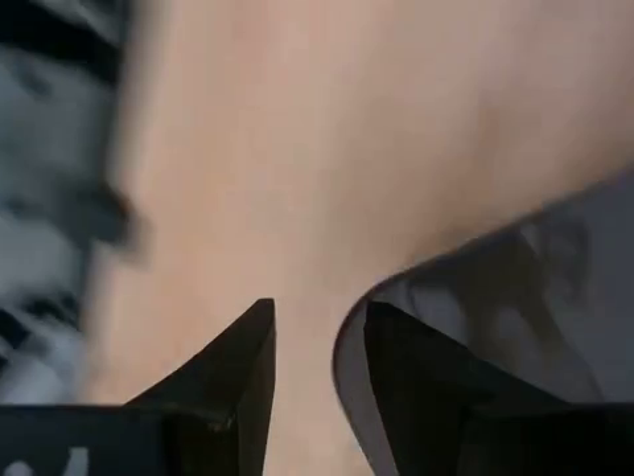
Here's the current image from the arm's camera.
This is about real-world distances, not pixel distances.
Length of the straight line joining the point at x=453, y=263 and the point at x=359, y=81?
It comes to 7.6 centimetres.
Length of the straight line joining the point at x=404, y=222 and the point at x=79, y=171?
It comes to 15.0 centimetres.
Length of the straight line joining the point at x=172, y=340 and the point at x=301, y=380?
It comes to 6.3 centimetres.
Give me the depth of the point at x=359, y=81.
The depth is 16.2 centimetres.
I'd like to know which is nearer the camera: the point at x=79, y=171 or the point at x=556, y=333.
The point at x=556, y=333 is nearer the lens.
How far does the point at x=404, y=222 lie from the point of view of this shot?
It's 16.6 centimetres away.
